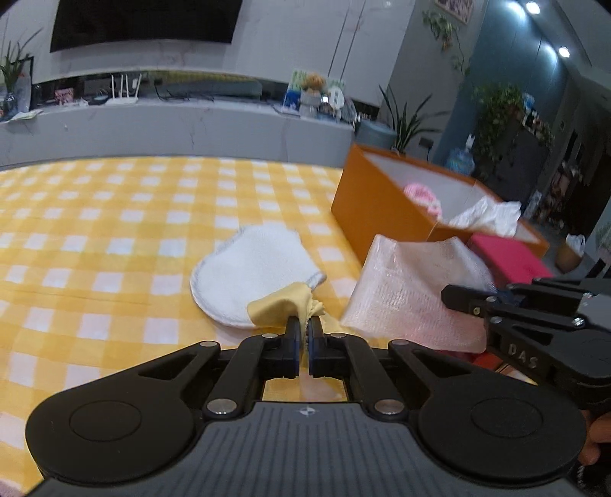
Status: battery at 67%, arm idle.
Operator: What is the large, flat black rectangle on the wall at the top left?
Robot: It is a television screen.
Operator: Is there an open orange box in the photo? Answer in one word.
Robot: Yes
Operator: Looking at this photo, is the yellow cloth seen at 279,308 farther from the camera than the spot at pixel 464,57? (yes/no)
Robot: no
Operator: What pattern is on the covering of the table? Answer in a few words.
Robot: Yellow and white checks
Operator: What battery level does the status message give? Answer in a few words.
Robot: 67%
